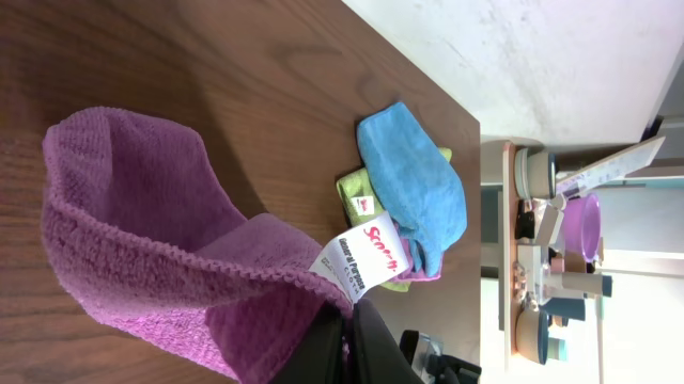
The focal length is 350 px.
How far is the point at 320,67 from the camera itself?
37.2 centimetres

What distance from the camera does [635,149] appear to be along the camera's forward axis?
3.792 feet

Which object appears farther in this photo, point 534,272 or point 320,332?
point 534,272

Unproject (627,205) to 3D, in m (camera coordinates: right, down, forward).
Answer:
(1.633, 0.074, 1.980)

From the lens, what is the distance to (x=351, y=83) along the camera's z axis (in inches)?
16.48

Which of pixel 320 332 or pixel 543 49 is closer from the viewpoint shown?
pixel 320 332

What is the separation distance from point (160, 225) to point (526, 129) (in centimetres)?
102.8

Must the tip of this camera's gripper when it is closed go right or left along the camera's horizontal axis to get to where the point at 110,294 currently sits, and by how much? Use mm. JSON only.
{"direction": "left", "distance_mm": 75}

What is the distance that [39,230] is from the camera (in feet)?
0.592

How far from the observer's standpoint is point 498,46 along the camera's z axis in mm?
552

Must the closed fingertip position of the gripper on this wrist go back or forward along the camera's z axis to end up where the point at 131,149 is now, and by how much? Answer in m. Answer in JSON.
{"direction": "forward", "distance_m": 0.107}

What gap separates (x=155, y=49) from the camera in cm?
23.0

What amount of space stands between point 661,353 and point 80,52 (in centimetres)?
281.7

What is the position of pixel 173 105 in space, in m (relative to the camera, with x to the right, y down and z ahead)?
(-0.119, -0.061, 0.240)

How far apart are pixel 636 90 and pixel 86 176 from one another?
3.150ft

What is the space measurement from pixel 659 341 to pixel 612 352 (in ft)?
0.787

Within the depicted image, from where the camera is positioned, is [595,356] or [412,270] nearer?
[412,270]

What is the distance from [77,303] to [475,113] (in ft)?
2.833

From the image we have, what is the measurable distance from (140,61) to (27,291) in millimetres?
147

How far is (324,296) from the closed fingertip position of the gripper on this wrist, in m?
0.011

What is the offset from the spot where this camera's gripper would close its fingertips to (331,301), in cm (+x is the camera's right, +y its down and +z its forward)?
(-0.2, -0.7, -0.9)

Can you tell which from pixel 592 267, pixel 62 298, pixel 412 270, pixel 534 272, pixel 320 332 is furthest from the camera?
pixel 592 267

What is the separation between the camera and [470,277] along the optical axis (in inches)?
31.41

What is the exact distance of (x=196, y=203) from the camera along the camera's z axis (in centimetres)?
24.0

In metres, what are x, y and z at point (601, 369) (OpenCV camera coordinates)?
(1.549, 1.072, 2.074)

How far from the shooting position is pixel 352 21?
1.390ft

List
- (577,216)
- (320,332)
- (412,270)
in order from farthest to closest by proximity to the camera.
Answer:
(577,216) > (412,270) > (320,332)
